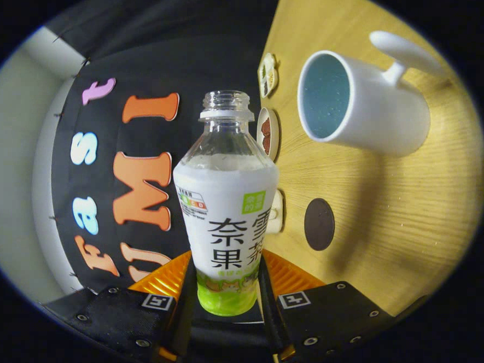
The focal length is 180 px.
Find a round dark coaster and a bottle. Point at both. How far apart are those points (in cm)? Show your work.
Round dark coaster: at (318, 214), depth: about 23.5 cm
Bottle: at (225, 171), depth: about 7.8 cm
Offset across the image: about 15.0 cm
Depth offset = 23.5 - 7.8 = 15.7 cm
Total distance = sqrt(offset across the image^2 + depth offset^2) = sqrt(15.0^2 + 15.7^2) = 21.7 cm
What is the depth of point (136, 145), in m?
0.716
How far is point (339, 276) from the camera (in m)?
0.146
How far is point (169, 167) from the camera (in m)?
0.694
